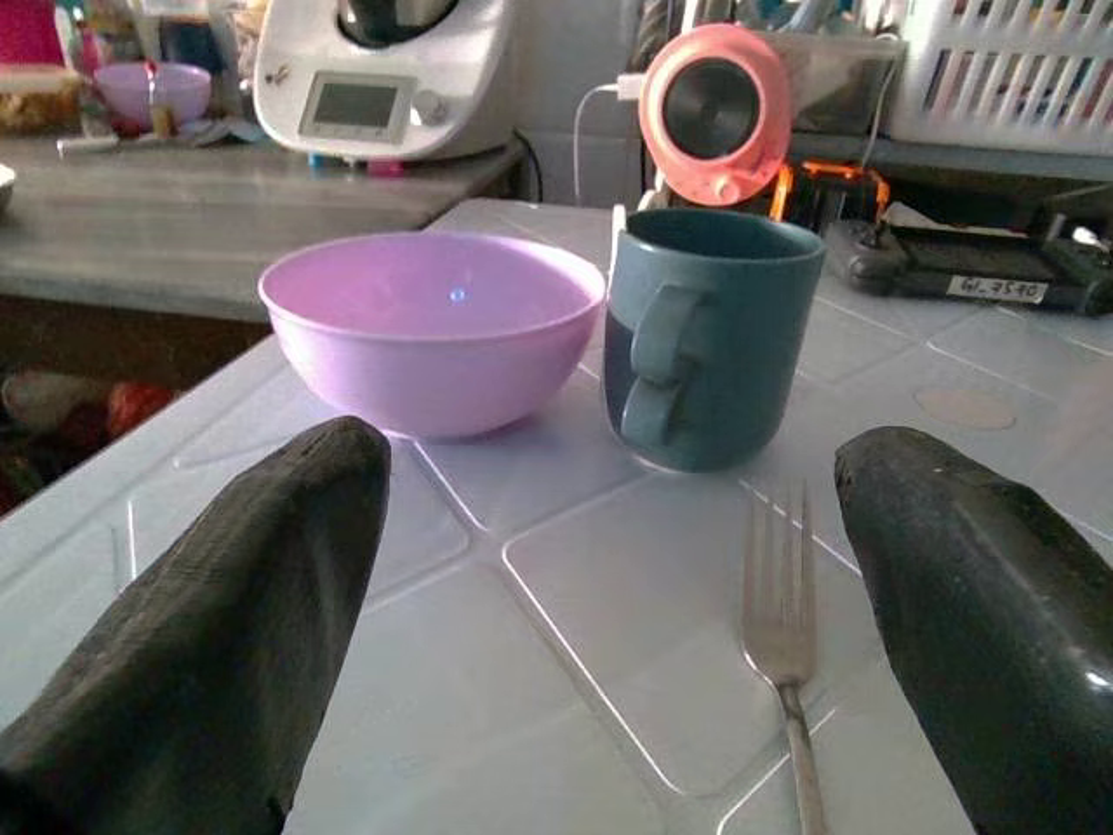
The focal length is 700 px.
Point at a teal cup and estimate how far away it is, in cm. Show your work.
Location: (713, 287)
Edges: (606, 324), (798, 356)
Size in pixels = √((798 − 606)² + (356 − 324)²) = 195 px
True size ≈ 7.2 cm
Distance = focal length × true size / size in pixels = 700 × 7.2 / 195 = 25.8 cm
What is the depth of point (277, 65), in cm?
81.7
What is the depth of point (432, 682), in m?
0.192
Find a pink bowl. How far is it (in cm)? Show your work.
Location: (446, 357)
Edges: (277, 334), (590, 334)
Size in pixels = 590 − 277 = 313 px
True size ≈ 11.9 cm
Distance = focal length × true size / size in pixels = 700 × 11.9 / 313 = 26.6 cm
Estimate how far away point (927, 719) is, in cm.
7.9
